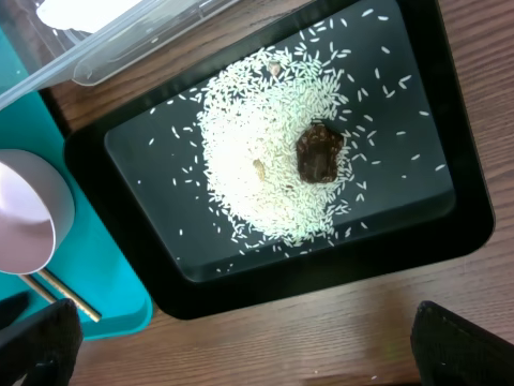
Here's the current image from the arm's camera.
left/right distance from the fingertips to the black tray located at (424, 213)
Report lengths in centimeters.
Estimate: 13.8 cm to the right.
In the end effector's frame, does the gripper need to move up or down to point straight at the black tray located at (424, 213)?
Move the gripper down.
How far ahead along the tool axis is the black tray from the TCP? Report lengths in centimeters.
16.5 cm from the fingertips.
